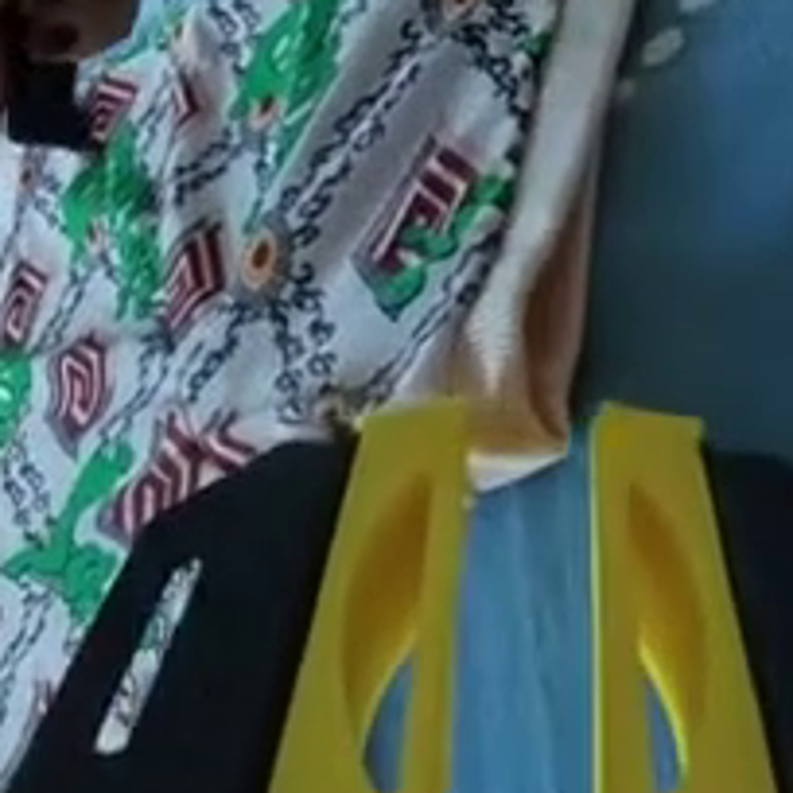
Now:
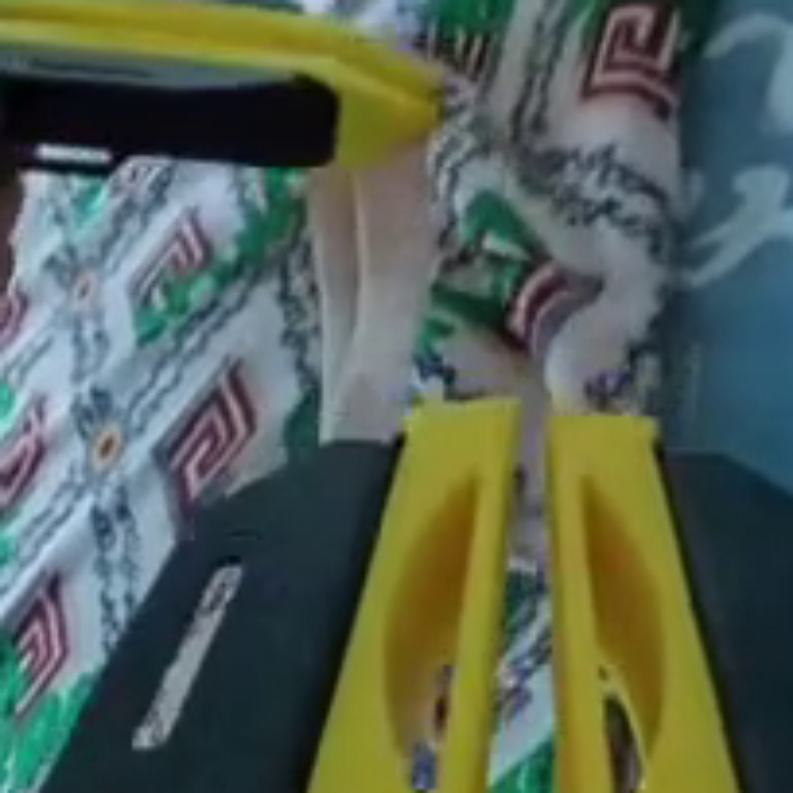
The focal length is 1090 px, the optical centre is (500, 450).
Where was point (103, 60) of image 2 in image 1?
moved
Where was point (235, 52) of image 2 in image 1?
moved
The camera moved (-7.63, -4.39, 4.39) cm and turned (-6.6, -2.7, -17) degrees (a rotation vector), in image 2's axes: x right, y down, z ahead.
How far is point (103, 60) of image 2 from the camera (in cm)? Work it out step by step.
Match in image 1: it moved, so can't triangulate
Depth by eye ~ 21.5 cm
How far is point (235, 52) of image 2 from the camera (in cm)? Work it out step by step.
Match in image 1: it moved, so can't triangulate
Depth by eye ~ 23.0 cm
